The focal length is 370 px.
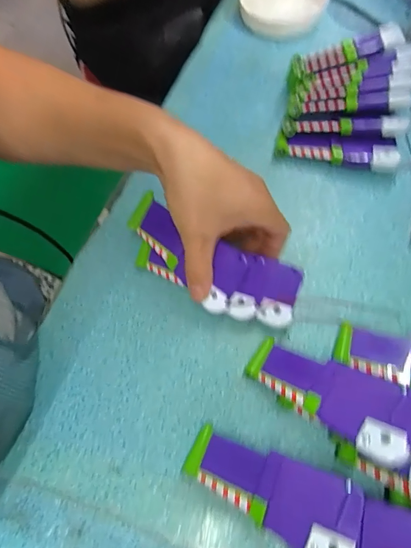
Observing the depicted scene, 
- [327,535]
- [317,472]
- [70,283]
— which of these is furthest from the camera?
[70,283]

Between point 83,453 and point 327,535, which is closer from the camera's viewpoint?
point 327,535

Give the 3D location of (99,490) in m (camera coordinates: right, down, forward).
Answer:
(-0.078, 0.161, 0.271)

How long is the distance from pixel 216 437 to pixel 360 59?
15.63 inches

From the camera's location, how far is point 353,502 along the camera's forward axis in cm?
22.6

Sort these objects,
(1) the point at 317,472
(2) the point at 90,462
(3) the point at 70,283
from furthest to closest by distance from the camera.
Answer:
1. (3) the point at 70,283
2. (2) the point at 90,462
3. (1) the point at 317,472

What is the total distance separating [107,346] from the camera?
32.1 centimetres

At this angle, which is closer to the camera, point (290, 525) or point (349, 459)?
point (290, 525)

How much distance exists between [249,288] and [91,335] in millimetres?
145

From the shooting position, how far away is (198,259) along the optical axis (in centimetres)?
27.8

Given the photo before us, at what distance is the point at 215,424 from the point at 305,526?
0.090m

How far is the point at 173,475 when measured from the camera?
274 mm

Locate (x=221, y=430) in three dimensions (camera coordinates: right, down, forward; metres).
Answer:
(0.012, 0.122, 0.286)

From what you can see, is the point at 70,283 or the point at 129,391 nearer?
the point at 129,391

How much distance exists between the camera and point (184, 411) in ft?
0.964

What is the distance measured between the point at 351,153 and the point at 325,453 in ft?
0.915

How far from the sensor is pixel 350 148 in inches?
14.77

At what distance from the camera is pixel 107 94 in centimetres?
27.7

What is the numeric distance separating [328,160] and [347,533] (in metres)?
0.317

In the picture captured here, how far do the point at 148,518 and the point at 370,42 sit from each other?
0.491 metres

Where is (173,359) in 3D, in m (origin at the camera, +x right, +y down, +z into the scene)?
(-0.027, 0.072, 0.311)

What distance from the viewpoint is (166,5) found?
0.696 metres

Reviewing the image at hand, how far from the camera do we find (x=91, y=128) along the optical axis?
0.920 feet
